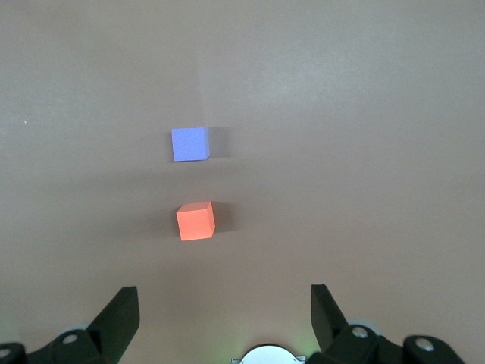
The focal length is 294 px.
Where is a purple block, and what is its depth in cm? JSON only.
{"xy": [189, 144], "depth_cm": 54.7}
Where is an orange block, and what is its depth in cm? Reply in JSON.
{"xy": [195, 221], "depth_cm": 57.5}
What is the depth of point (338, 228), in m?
0.636
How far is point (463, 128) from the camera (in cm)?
58.0
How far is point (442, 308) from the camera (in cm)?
67.2
